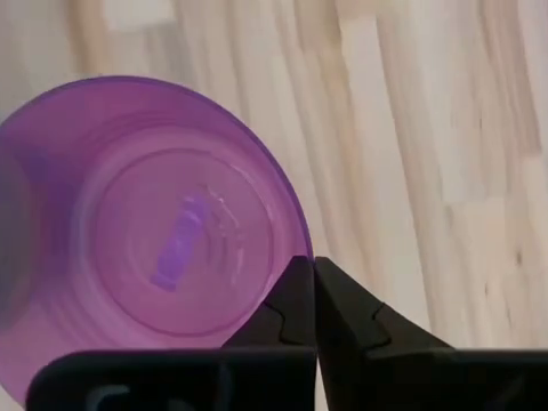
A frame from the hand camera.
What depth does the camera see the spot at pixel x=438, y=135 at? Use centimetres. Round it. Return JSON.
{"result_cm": 24}

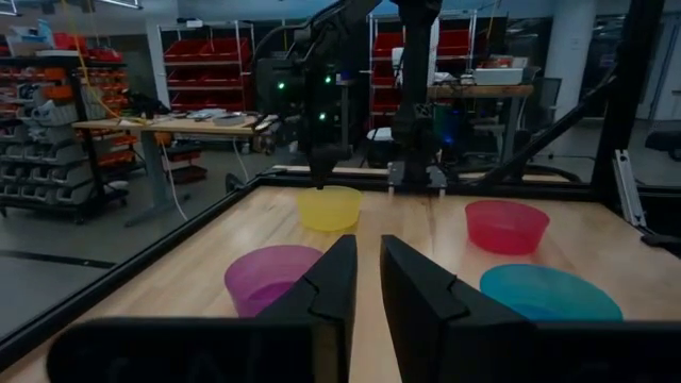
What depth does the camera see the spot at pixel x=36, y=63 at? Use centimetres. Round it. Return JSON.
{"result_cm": 248}

